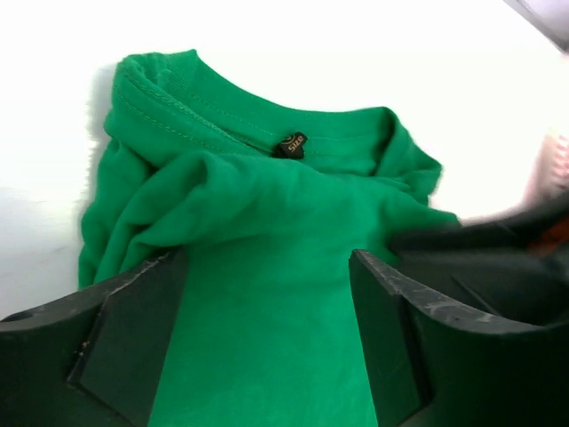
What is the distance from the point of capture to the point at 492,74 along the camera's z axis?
308 mm

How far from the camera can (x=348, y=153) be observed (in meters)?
0.208

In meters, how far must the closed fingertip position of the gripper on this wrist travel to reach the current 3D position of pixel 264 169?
0.038

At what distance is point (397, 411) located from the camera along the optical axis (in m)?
0.091

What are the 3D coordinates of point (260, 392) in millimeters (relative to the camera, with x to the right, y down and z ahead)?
(-9, 90, 177)

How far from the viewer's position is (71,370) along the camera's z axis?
0.072 m

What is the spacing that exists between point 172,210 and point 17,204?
0.054 metres

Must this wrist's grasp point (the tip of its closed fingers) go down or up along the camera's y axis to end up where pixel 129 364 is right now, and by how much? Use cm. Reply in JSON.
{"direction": "down", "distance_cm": 2.5}

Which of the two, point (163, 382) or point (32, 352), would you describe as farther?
point (163, 382)

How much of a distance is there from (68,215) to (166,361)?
0.239 feet

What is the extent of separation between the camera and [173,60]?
0.145 metres

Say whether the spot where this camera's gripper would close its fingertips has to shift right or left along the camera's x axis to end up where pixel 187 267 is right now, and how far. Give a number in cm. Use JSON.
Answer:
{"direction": "left", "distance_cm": 3.5}

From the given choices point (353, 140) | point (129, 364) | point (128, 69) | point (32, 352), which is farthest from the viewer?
point (353, 140)

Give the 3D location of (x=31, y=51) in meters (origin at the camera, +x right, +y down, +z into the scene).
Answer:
(-0.085, -0.057, 0.119)

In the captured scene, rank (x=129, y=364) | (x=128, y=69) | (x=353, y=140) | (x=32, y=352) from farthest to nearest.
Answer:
(x=353, y=140), (x=128, y=69), (x=129, y=364), (x=32, y=352)

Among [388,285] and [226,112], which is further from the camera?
[226,112]

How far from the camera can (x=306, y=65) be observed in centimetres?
18.8

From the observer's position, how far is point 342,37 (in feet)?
0.657

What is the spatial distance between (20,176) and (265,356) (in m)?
0.133

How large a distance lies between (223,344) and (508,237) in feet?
0.608

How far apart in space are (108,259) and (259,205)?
65mm

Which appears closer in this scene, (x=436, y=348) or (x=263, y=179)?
(x=436, y=348)

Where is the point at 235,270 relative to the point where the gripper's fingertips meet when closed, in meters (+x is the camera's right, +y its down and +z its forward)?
(-0.015, 0.009, 0.018)

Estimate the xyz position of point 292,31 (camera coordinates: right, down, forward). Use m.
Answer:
(0.008, -0.096, 0.180)

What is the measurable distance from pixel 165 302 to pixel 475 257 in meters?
0.167

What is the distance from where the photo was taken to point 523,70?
34.4 cm

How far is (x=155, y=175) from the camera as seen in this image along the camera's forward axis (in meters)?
0.134
